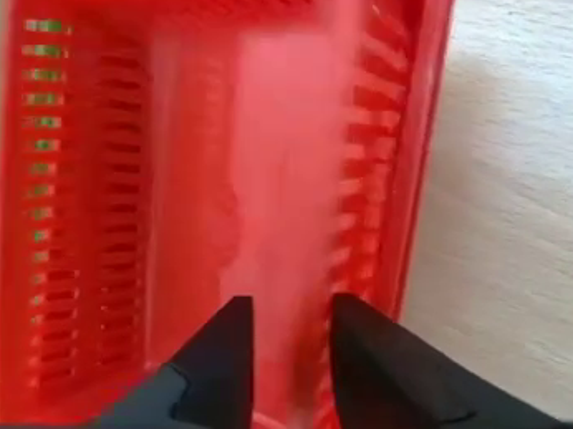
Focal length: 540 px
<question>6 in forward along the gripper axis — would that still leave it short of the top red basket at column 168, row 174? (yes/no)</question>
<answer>No</answer>
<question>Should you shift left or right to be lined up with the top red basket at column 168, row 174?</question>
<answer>Left</answer>
